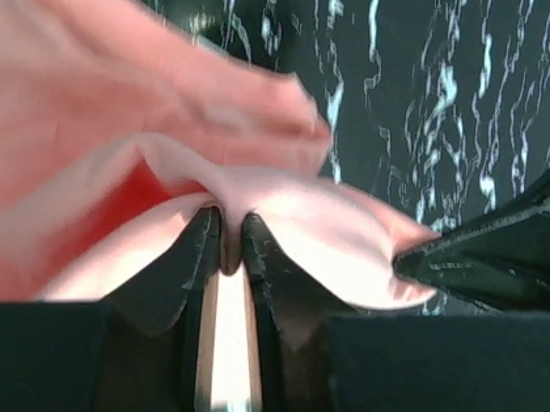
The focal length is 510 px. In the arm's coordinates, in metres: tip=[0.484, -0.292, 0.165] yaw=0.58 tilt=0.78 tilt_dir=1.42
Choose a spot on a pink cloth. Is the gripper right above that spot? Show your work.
Pink cloth: pixel (94, 127)
Spot straight below the gripper: (231, 218)
Gap right in the image ≈ 0.003 m
Gap up in the image ≈ -0.002 m
Image right, in the arm's axes = (cos(yaw), sin(yaw)) = (cos(0.58), sin(0.58)) = (0.836, 0.548)
Image up, in the arm's axes = (-sin(yaw), cos(yaw)) = (-0.548, 0.836)
Move = gap right × image right + gap up × image up = 0.003 × (0.836, 0.548) + (-0.002) × (-0.548, 0.836) = (0.004, 0.000) m
Target = tip + move = (0.484, -0.292) + (0.004, 0.000) = (0.488, -0.292) m
Distance to move = √(0.004² + 0.000²) = 0.004 m
Lined up (within 0.02 m)? 0.004 < 0.02, so yes
